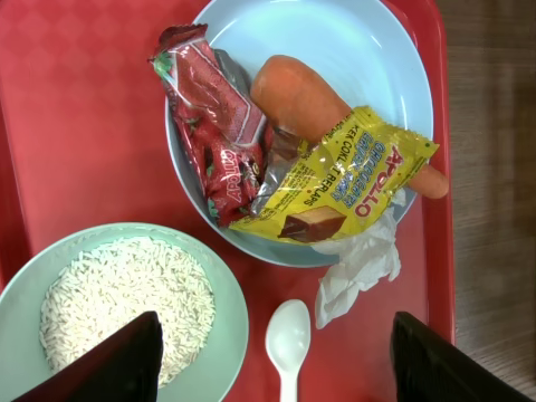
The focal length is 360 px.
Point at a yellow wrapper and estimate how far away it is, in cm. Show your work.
Position in the image: (329, 200)
Opposite edges: (300, 157), (374, 221)
Size in pixels = sqrt((374 - 300)^2 + (221 - 157)^2) = 98 px
True size: about 5.0 cm
Depth = focal length * true size / size in pixels = 360 * 5.0 / 98 = 18.4 cm
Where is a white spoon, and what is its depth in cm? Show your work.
Position in the image: (290, 323)
Opposite edges: (267, 350), (307, 350)
Size in pixels = 307 - 267 = 40 px
True size: about 2.9 cm
Depth = focal length * true size / size in pixels = 360 * 2.9 / 40 = 26.1 cm
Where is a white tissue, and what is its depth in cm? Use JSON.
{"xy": [366, 251], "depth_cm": 21.0}
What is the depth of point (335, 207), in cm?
17.7
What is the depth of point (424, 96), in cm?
25.8
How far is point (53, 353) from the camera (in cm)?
19.6
